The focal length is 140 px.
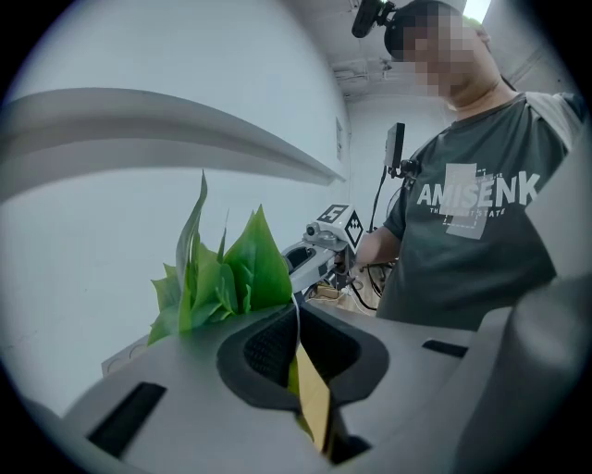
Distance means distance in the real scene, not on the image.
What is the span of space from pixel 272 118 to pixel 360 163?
2171mm

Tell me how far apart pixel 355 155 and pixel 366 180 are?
47.4 cm

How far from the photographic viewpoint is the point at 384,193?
2054 millimetres

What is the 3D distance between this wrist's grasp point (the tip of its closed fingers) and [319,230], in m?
0.171

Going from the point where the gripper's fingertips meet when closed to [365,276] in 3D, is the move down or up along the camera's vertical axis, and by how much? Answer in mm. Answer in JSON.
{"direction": "down", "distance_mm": 577}

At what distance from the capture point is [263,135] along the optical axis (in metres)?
0.527

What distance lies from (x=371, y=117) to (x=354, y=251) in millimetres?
2862

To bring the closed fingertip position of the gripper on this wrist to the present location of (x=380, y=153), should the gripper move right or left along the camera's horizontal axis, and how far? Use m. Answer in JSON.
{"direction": "right", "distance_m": 1.388}

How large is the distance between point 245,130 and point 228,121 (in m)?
0.103

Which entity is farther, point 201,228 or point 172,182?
point 201,228

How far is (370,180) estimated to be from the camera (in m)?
2.113

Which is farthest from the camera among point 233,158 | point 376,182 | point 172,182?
point 376,182

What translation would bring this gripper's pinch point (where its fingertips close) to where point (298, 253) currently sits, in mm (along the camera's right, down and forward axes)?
(-5, -24, 159)

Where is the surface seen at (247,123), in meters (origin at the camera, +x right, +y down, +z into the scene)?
(-0.176, -0.410, 0.403)

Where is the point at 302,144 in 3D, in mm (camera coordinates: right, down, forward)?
(39, -571, 763)

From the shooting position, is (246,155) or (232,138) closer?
(232,138)

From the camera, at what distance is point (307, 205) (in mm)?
1306

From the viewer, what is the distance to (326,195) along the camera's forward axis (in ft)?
5.741

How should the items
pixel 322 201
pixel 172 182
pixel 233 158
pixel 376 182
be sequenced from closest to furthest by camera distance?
pixel 172 182, pixel 233 158, pixel 322 201, pixel 376 182

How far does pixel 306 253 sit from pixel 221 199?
478mm

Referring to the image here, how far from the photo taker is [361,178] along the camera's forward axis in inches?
85.74

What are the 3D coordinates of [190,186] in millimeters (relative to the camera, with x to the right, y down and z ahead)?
(-381, -184, 412)

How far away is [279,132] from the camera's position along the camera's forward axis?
555 mm

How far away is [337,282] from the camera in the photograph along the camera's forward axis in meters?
0.261

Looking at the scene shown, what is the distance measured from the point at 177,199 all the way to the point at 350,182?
2.492 meters

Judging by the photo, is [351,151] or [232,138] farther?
[351,151]

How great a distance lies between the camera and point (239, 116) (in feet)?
1.160
